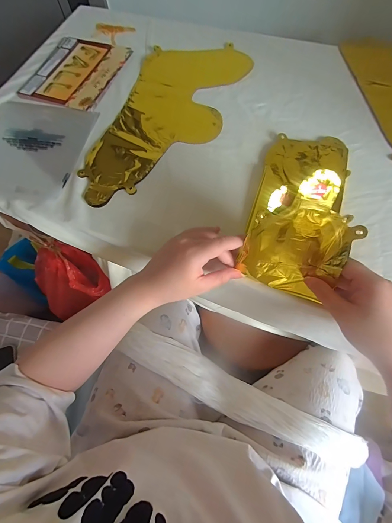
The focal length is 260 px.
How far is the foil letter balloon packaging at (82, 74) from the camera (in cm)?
53.6
